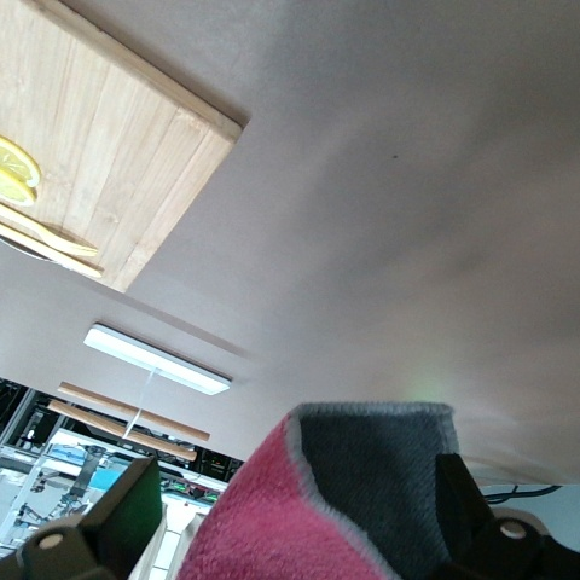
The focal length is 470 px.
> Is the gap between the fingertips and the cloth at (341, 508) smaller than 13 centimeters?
yes
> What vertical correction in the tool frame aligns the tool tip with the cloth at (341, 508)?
down by 4.7 centimeters
